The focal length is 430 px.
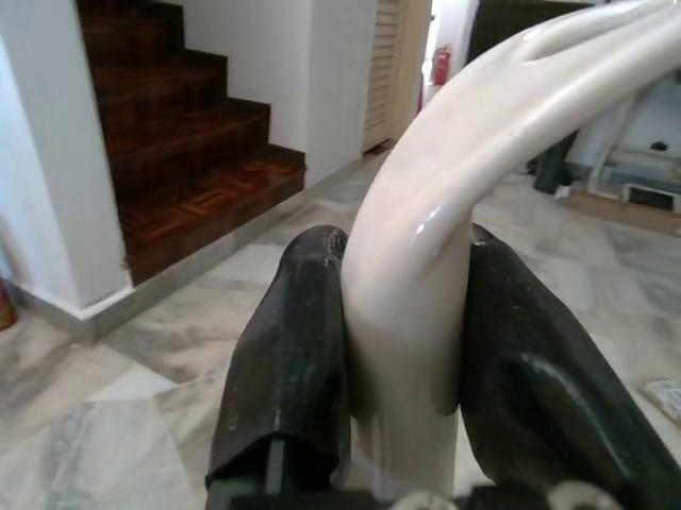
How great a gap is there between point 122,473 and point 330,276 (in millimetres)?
982

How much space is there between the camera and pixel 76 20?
85.5 centimetres

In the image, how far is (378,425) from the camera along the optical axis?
72mm

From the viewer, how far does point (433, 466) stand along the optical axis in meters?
0.080

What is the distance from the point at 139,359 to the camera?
42.17 inches

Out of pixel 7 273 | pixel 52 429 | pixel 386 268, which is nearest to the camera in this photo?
pixel 386 268

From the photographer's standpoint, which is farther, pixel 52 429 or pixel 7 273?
pixel 7 273

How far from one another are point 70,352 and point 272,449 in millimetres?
1230

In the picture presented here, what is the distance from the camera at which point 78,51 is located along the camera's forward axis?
870 millimetres

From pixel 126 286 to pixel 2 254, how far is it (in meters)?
0.314

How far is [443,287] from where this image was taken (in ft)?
0.196

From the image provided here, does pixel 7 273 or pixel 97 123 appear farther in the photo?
pixel 7 273

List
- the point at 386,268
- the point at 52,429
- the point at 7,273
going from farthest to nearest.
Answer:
1. the point at 7,273
2. the point at 52,429
3. the point at 386,268

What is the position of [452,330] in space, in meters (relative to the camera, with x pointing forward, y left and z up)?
(0.064, -0.016, -0.012)

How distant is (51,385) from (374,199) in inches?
46.76

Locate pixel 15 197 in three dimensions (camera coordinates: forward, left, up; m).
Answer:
(0.952, 0.724, 0.109)

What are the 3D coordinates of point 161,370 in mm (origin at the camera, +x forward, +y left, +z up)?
(1048, 443, -302)

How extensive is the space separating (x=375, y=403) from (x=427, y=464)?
2.0cm

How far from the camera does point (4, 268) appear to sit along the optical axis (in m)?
1.139

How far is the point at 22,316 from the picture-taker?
3.845 ft

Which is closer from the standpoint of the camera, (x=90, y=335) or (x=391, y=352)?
(x=391, y=352)

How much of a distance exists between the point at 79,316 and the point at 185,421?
1.303ft

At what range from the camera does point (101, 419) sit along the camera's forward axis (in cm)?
92.3
